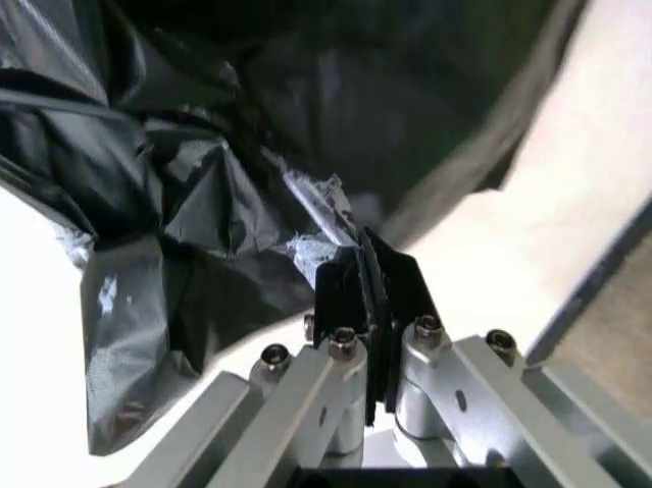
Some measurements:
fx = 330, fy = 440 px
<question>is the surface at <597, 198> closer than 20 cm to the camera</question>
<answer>No.</answer>
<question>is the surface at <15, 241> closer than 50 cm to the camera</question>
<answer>Yes.</answer>
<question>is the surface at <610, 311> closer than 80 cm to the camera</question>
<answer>Yes.</answer>
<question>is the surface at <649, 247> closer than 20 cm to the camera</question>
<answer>No.</answer>
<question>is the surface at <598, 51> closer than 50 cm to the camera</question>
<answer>Yes.</answer>
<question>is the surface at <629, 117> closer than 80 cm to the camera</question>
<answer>Yes.</answer>
